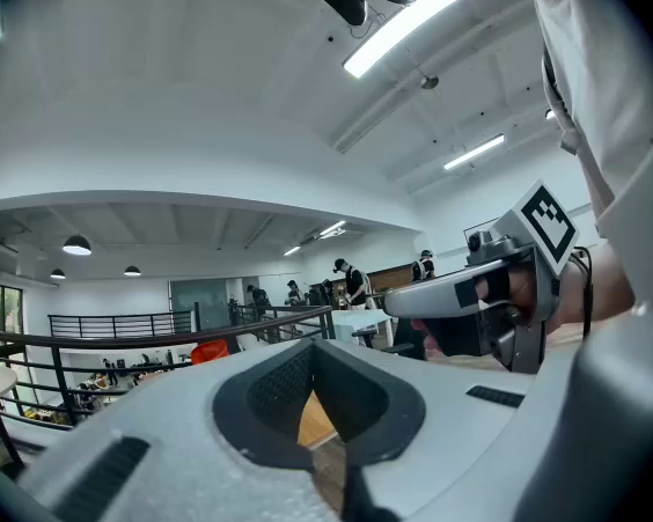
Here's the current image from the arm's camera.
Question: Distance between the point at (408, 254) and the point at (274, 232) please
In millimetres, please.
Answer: They're about 4517 mm apart.

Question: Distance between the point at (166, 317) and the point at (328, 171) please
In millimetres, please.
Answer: They're about 7257 mm apart.

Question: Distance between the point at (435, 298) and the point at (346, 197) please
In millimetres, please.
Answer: They're about 2702 mm apart.

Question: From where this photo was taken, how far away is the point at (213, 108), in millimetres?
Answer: Around 1483 mm.

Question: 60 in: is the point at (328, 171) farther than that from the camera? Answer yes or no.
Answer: Yes.

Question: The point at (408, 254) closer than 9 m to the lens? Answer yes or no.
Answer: Yes.

